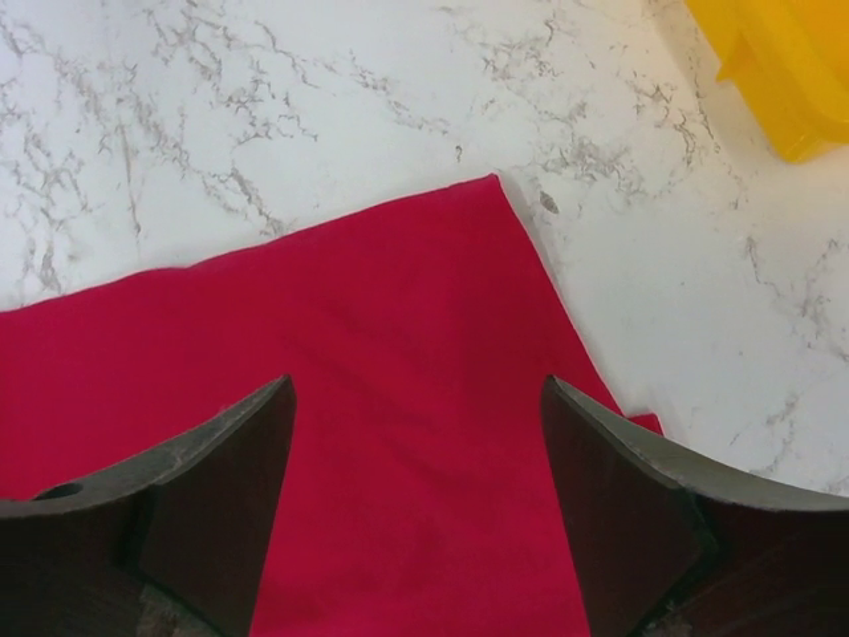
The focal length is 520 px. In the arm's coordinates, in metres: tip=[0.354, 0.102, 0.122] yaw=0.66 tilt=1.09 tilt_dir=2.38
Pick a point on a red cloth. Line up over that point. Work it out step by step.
Red cloth: pixel (414, 319)
Going straight down, the gripper lands at: (478, 406)
Offset right in the picture ~ -0.030 m
Offset up in the picture ~ 0.044 m
Picture right, in the arm's axes = (cos(yaw), sin(yaw)) = (cos(0.66), sin(0.66)) = (0.790, 0.613)
Picture up, in the arm's axes = (-sin(yaw), cos(yaw)) = (-0.613, 0.790)
Move = offset right * picture right + offset up * picture up = -0.030 * (0.790, 0.613) + 0.044 * (-0.613, 0.790) = (-0.051, 0.016) m
Target = tip + move = (0.354, 0.102) + (-0.051, 0.016) = (0.303, 0.118) m
Distance to move = sqrt((-0.051)**2 + 0.016**2) = 0.053 m
Lined up already (within 0.02 m)? 0.053 >= 0.02, so no
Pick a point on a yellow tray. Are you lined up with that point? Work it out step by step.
Yellow tray: pixel (783, 49)
Going straight down, the gripper lands at: (478, 406)
Offset right in the picture ~ 0.123 m
Offset up in the picture ~ 0.118 m
Picture right, in the arm's axes = (cos(yaw), sin(yaw)) = (cos(0.66), sin(0.66)) = (0.790, 0.613)
Picture up, in the arm's axes = (-sin(yaw), cos(yaw)) = (-0.613, 0.790)
Move = offset right * picture right + offset up * picture up = 0.123 * (0.790, 0.613) + 0.118 * (-0.613, 0.790) = (0.025, 0.169) m
Target = tip + move = (0.354, 0.102) + (0.025, 0.169) = (0.379, 0.271) m
Distance to move = sqrt(0.025**2 + 0.169**2) = 0.171 m
Lined up (within 0.02 m)? 0.171 >= 0.02, so no
